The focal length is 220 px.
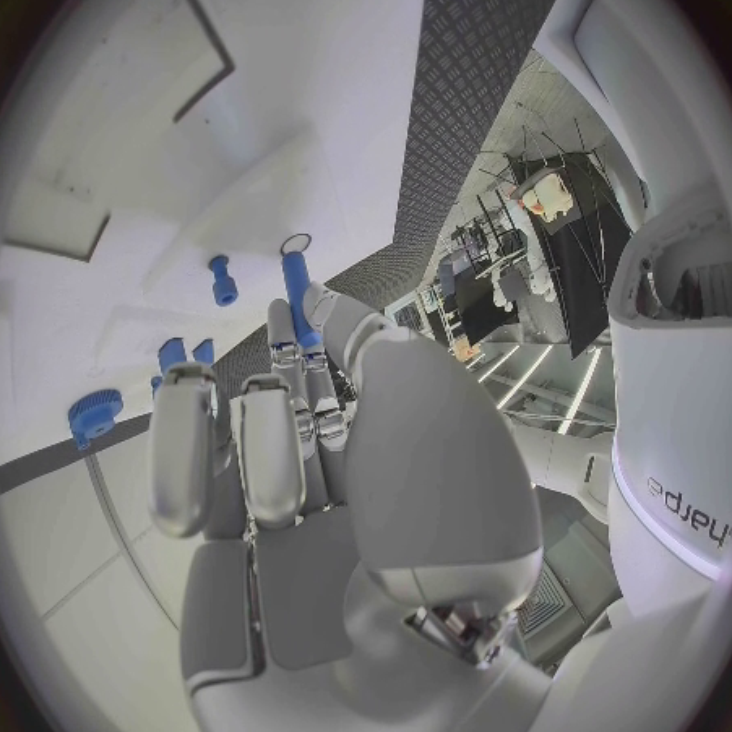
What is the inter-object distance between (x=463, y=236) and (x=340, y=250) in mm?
2170

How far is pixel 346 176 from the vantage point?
4.19 inches

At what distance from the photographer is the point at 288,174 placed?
8.4 cm

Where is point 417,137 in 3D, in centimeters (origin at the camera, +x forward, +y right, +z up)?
(10.6, 3.2, 11.5)

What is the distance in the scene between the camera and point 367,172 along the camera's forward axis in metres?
0.112

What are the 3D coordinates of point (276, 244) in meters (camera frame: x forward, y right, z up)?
(0.123, -0.056, 0.062)

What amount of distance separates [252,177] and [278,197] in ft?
0.066

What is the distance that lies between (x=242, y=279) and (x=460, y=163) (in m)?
0.186

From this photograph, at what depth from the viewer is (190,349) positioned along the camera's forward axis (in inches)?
6.34

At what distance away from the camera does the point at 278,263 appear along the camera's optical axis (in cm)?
14.2

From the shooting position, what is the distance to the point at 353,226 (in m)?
0.159

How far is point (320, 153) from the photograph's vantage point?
8.3 cm

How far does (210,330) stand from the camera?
161mm

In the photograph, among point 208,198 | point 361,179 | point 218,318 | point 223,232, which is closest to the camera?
point 208,198

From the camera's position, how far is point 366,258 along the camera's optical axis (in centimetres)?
24.1

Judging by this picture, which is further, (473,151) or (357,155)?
(473,151)

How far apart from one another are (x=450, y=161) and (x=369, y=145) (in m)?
0.086

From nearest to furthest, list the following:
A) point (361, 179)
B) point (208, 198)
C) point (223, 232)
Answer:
point (208, 198), point (223, 232), point (361, 179)

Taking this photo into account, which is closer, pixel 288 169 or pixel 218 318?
pixel 288 169

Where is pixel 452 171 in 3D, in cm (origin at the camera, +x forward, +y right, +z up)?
(14.9, 7.2, 13.3)

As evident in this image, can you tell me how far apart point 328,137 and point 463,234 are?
2.259m

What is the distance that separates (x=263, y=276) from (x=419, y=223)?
0.572 feet

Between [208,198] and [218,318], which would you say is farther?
[218,318]
